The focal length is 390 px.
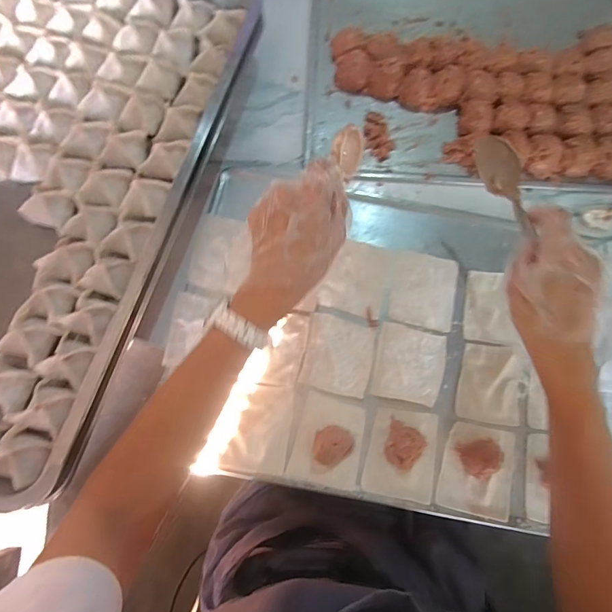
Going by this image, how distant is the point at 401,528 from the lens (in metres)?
0.42

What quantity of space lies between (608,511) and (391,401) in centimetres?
19.3

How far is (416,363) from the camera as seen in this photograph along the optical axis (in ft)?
1.31

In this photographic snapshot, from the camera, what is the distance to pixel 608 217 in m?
0.44

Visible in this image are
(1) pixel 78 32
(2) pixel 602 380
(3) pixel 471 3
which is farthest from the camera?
(3) pixel 471 3

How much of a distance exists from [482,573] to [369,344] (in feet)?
1.04

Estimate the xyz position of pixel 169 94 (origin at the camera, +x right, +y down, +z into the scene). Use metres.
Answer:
(-0.149, -0.229, 0.463)

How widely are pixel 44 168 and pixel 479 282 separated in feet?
1.56

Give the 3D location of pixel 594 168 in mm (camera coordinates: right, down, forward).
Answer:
(347, -161, 467)

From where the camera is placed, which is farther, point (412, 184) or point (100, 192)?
point (412, 184)

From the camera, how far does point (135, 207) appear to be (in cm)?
40.5

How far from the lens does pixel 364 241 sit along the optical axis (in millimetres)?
454

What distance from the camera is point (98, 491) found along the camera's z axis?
0.27 m

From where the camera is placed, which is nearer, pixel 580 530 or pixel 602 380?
pixel 580 530

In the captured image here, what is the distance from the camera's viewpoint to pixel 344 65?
1.660ft

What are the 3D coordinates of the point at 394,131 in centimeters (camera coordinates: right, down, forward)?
(11.1, -21.0, 49.6)

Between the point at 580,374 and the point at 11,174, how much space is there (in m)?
0.56

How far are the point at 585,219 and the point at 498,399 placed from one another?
24.6cm

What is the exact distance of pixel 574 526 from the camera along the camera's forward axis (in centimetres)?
25.0

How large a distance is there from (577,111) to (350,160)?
32.5 centimetres

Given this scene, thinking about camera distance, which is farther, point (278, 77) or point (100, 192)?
point (278, 77)

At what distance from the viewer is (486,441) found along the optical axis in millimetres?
362

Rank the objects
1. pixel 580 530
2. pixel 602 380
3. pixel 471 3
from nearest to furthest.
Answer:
pixel 580 530 → pixel 602 380 → pixel 471 3
